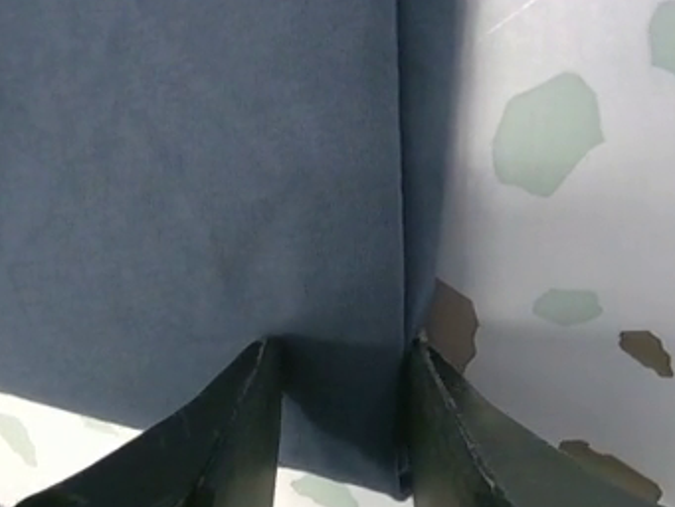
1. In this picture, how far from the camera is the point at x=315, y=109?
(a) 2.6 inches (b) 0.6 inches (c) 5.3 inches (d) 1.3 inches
c
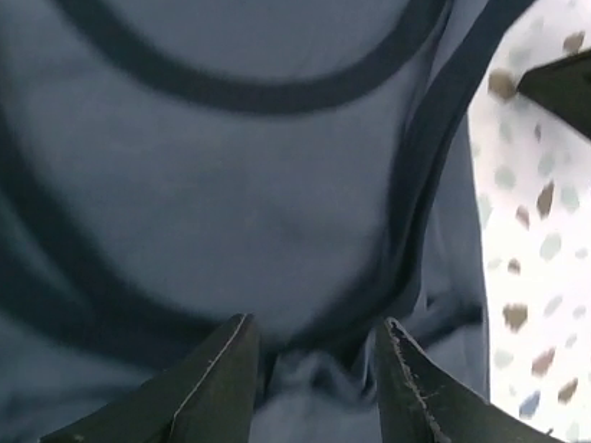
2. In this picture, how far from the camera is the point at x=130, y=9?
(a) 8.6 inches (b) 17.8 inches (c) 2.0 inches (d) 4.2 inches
a
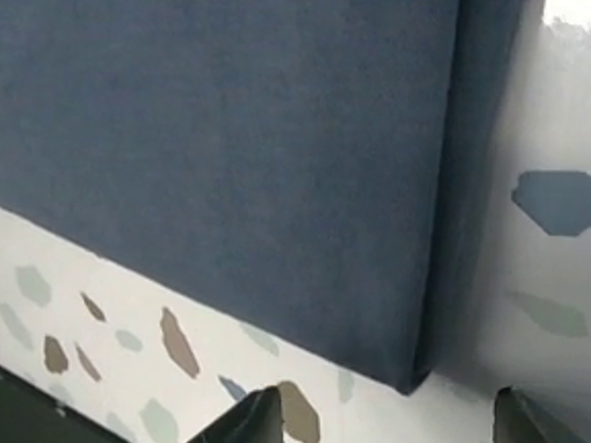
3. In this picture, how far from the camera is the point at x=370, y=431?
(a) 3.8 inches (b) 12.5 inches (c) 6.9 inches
c
